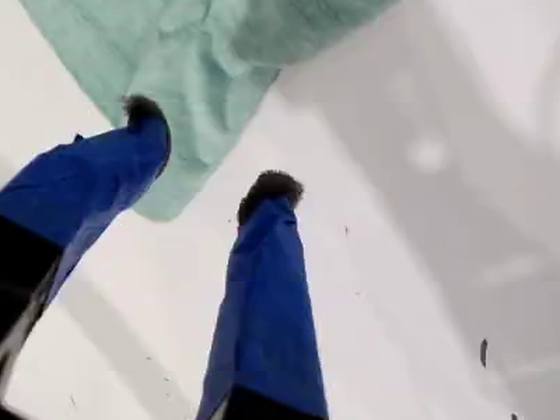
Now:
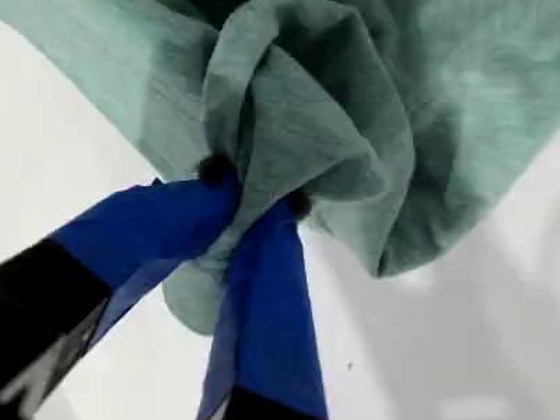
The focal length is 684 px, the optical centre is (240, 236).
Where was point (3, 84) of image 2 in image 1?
[34, 66]
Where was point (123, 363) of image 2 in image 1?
[177, 291]
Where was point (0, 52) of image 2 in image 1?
[27, 39]
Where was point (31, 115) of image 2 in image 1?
[60, 86]
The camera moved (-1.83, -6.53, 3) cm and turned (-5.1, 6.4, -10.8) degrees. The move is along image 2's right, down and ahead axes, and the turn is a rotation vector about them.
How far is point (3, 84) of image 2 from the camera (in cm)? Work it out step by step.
Same point in image 1: (34, 66)
Lens distortion: small
With the camera's turn undone = (34, 66) rotated by (5.1, -6.4, 10.8) degrees = (-15, -54)
Parallax in y = -54 - 84 = -138 px
Pixels from centre = -54 - 236 = -290 px
Depth = (focal length * move down - pixels from centre * move ahead) / parallax = (684 * (-6.53) - (-290) * 3) / (-138) = (-4466.52 - (-870)) / (-138) = -3596.52 / (-138) = 26.1 cm
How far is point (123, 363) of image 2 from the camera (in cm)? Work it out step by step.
Same point in image 1: (177, 291)
Lens distortion: small
With the camera's turn undone = (177, 291) rotated by (5.1, -6.4, 10.8) degrees = (96, 210)
Parallax in y = 210 - 363 = -153 px
Pixels from centre = 210 - 236 = -26 px
Depth = (focal length * move down - pixels from centre * move ahead) / parallax = (684 * (-6.53) - (-26) * 3) / (-153) = (-4466.52 - (-78)) / (-153) = -4388.52 / (-153) = 28.7 cm
